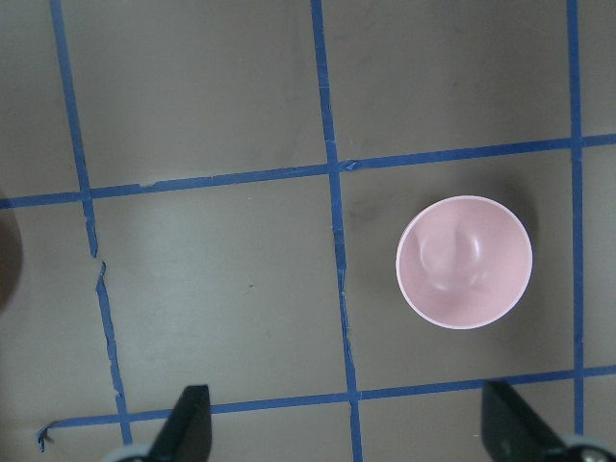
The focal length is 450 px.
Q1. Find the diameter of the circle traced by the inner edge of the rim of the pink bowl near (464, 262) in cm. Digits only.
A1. 11.2

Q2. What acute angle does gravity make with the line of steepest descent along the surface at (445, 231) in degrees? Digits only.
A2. 83

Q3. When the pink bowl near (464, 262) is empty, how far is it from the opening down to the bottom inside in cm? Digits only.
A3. 5.3

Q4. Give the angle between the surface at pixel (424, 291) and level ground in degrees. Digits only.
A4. 63

